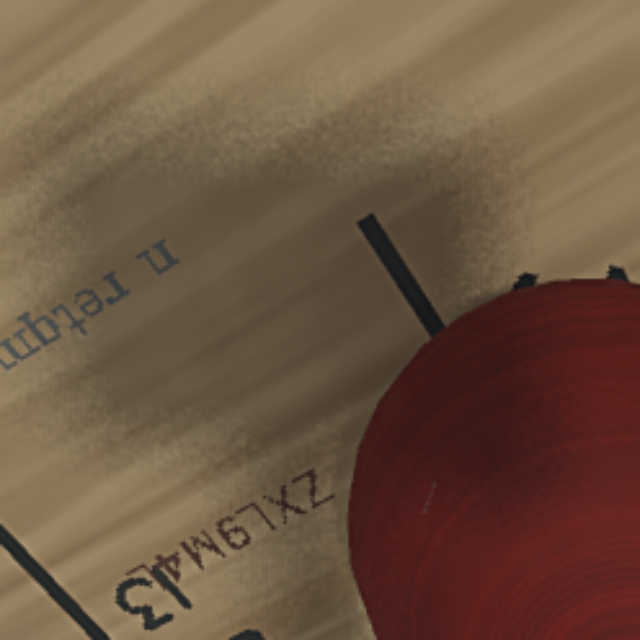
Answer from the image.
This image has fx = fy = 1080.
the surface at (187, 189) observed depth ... 0.168 m.
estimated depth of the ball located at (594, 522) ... 0.113 m.
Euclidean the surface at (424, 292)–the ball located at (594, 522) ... 0.065 m.
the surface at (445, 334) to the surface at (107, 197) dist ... 0.059 m.
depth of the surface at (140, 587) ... 0.194 m.
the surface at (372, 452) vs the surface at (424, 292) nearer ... The surface at (372, 452).
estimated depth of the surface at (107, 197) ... 0.169 m.
